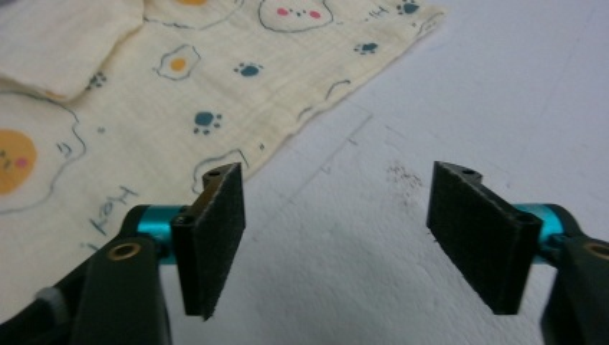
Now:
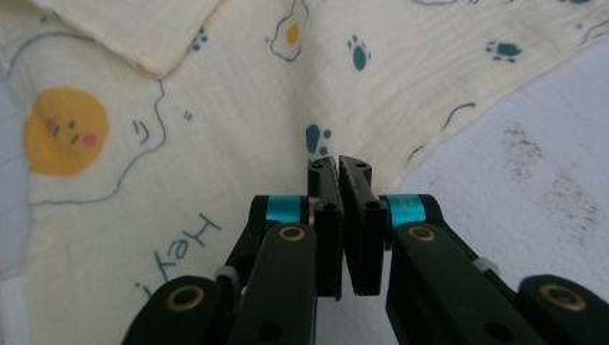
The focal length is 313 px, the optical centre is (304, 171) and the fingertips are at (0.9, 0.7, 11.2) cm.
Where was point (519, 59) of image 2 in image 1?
[377, 50]
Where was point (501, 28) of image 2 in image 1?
[363, 35]
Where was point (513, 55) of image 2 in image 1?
[373, 48]
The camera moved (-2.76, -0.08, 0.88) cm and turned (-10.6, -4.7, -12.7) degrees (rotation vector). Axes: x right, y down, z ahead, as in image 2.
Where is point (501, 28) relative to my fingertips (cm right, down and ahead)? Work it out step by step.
Match in image 1: (363, 35)
Lens distortion: small
Without the rotation = (363, 35) rotated by (10.6, 4.7, 12.7) degrees = (437, -22)
Shift in x = 437 - 501 = -64 px
Pixels from centre = 437 - 304 = 133 px
Depth = (focal length * move right - pixels from centre * move ahead) / shift = (313 * (-2.76) - 133 * 0.88) / (-64) = (-863.88 - 117.04) / (-64) = -980.92 / (-64) = 15.3 cm
Right of the camera ≈ 9.8 cm
Down from the camera ≈ -7.1 cm
From the fingertips = (right, down, depth) - fingertips = (9.8, -7.1, 15.3) - (0.9, 0.7, 11.2) = (8.9, -7.8, 4.1) cm
Between the fingers? no
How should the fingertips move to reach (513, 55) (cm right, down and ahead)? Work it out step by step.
Match in image 1: (373, 48)
Lens distortion: small
Without the rotation = (373, 48) rotated by (10.6, 4.7, 12.7) degrees = (444, -5)
Shift in x = 444 - 513 = -69 px
Pixels from centre = 444 - 304 = 140 px
Depth = (focal length * move right - pixels from centre * move ahead) / shift = (313 * (-2.76) - 140 * 0.88) / (-69) = (-863.88 - 123.2) / (-69) = -987.08 / (-69) = 14.3 cm
Right of the camera ≈ 9.7 cm
Down from the camera ≈ -5.4 cm
From the fingertips = (right, down, depth) - fingertips = (9.7, -5.4, 14.3) - (0.9, 0.7, 11.2) = (8.8, -6.1, 3.1) cm
Between the fingers? no
